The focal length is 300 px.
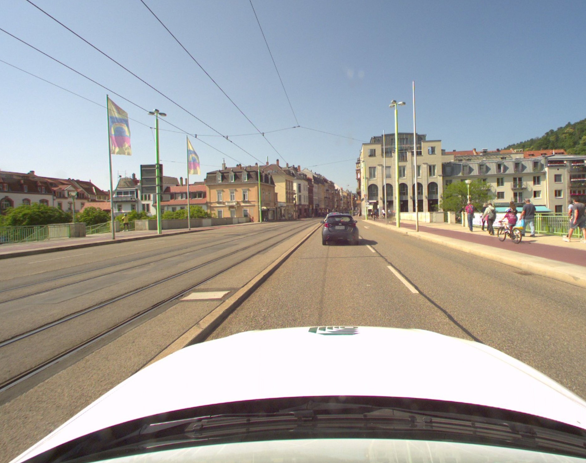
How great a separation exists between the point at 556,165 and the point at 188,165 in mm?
60267

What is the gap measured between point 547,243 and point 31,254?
75.1 ft

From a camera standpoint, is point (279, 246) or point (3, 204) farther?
point (3, 204)

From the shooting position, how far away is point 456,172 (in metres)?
54.6

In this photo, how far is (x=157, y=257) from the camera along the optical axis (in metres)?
11.9

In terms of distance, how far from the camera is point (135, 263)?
1058 cm

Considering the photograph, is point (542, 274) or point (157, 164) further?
point (157, 164)

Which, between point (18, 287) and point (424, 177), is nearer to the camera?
point (18, 287)

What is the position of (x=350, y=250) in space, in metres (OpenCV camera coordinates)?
(2.36, 0.74, 12.09)

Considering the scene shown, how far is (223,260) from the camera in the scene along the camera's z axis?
1024cm

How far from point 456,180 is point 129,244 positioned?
54600 mm

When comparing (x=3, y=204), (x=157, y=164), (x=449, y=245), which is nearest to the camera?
(x=449, y=245)

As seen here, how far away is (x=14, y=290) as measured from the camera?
23.6 ft

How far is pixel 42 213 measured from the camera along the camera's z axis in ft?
201

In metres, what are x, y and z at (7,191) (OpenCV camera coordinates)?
(-64.68, -9.48, 77.81)

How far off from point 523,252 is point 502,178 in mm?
55298

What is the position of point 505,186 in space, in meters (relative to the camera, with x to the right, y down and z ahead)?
(39.85, -8.24, 51.93)

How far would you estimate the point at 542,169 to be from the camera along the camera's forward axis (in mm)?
49838

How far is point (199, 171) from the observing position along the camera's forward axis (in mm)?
34008

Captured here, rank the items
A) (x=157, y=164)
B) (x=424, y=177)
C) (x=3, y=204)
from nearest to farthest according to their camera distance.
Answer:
(x=157, y=164), (x=424, y=177), (x=3, y=204)

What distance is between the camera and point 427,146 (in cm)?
5429

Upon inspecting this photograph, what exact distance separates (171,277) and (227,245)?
7642mm

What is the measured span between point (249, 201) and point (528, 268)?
58.5 meters
